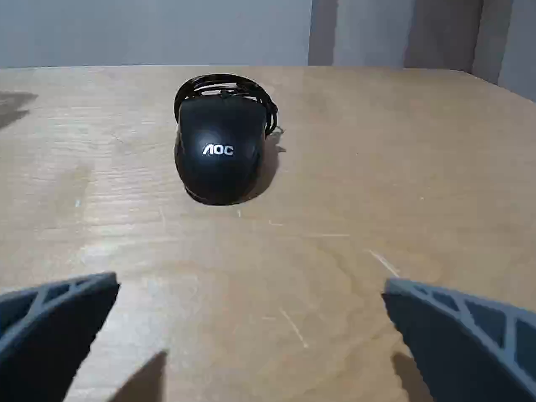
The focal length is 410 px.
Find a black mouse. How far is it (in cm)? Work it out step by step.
Position in the image: (223, 112)
Opposite edges: (176, 139), (264, 139)
Span in the image = 264 - 176 = 88 px
True span ≈ 5.3 cm
Distance = focal length · true span / span in the image = 410 · 5.3 / 88 = 24.7 cm
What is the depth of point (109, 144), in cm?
31.1
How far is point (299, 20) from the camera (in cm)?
134.2
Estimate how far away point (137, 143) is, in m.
0.316
